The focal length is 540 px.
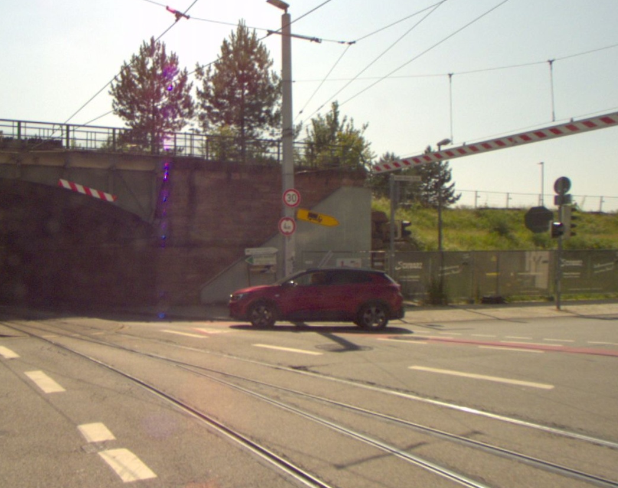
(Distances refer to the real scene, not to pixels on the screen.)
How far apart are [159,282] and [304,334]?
813 cm

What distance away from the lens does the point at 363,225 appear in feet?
81.5

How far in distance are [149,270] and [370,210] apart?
10.1 m

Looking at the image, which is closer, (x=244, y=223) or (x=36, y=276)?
(x=244, y=223)

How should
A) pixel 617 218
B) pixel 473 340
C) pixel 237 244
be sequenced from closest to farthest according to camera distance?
pixel 473 340, pixel 237 244, pixel 617 218

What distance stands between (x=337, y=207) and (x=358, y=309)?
35.0ft

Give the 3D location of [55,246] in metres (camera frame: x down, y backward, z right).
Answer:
(0.11, -25.95, -13.30)

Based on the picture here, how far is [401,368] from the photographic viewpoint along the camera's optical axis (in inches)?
356

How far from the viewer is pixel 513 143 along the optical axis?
43.6 feet

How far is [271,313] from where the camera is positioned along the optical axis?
13632mm

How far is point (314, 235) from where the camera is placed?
23.5 metres

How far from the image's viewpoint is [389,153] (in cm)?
6115

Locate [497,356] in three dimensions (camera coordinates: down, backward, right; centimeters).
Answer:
(199, -1052, 306)

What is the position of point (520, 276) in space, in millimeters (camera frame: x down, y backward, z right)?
(1269, -23060, 7446)

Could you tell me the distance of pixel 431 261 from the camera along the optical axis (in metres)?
21.4

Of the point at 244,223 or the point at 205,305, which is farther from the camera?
the point at 244,223

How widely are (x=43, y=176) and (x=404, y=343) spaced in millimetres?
13920

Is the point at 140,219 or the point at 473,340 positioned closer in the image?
the point at 473,340

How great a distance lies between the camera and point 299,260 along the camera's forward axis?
23107 mm

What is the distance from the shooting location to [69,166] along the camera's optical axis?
59.7 feet

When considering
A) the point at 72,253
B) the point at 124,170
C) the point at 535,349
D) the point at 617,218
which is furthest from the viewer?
the point at 617,218

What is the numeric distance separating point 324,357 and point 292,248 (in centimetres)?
1343

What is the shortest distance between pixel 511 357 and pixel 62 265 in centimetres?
2220
